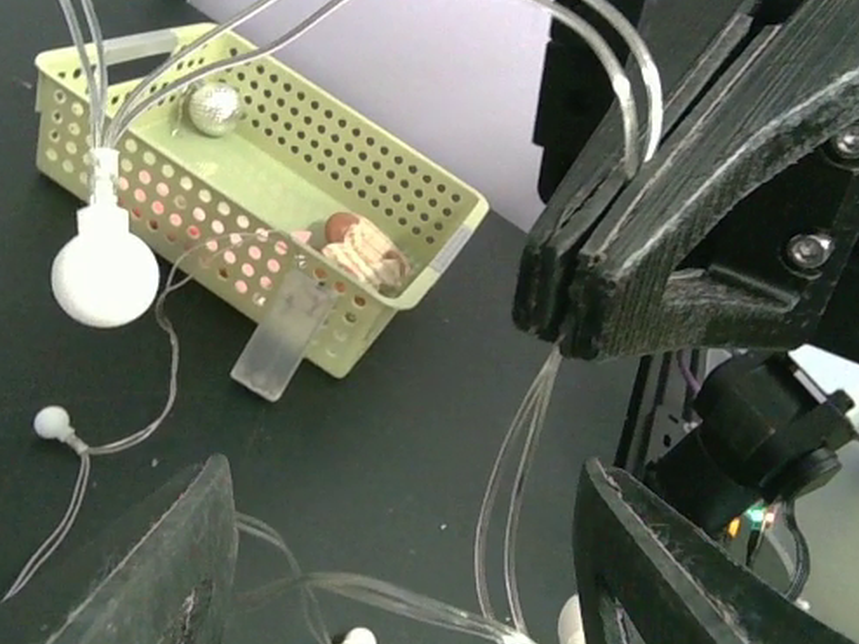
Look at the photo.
foreground pick, the white bulb at column 105, row 272 vs the basket at column 301, row 159: the white bulb
spatial distance the silver ball at column 213, row 105 to the basket at column 301, row 159: 90 millimeters
camera depth of the silver ball at column 213, row 105: 592 millimeters
width of the silver ball at column 213, row 105 in scene: 46 millimeters
